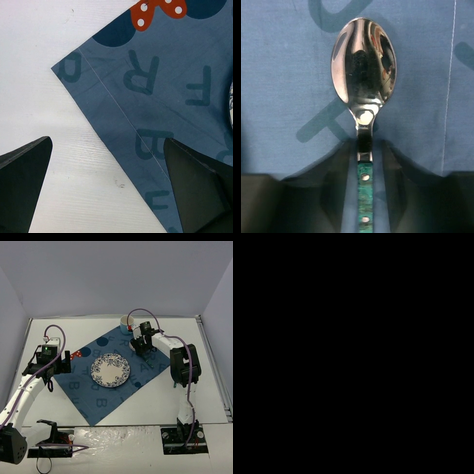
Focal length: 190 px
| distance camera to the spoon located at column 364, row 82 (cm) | 12 |
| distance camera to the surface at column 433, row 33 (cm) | 12 |
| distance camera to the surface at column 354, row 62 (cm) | 12 |
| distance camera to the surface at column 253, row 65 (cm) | 13 |
